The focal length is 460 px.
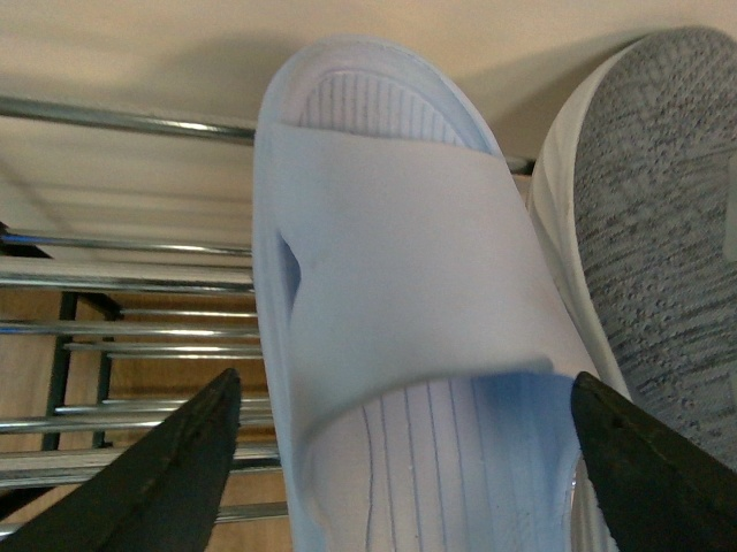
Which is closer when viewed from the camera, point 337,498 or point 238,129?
point 337,498

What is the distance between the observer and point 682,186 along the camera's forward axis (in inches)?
6.03

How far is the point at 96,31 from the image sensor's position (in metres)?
0.179

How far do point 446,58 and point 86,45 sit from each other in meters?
0.150

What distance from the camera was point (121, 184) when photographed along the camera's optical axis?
1.037 ft

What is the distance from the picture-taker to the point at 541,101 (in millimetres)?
233

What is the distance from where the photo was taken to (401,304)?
4.54 inches

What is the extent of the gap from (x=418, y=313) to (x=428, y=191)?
4.0 cm

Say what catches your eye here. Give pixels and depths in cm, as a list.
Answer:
- grey knit sneaker (658, 229): 15.5 cm
- rack bars (126, 121): 15.6 cm

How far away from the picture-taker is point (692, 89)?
16.9cm

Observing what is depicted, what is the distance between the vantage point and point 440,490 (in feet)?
0.484

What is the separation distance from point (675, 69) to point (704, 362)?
0.373 ft

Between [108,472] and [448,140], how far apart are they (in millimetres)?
135

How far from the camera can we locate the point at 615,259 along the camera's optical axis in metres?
0.163

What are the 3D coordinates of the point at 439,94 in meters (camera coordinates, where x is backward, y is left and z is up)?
(-0.162, -0.025, 0.066)

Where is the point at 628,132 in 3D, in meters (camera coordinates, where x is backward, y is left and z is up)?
(-0.171, -0.098, 0.056)

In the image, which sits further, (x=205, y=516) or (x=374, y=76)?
(x=374, y=76)

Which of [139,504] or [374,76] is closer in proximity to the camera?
[139,504]
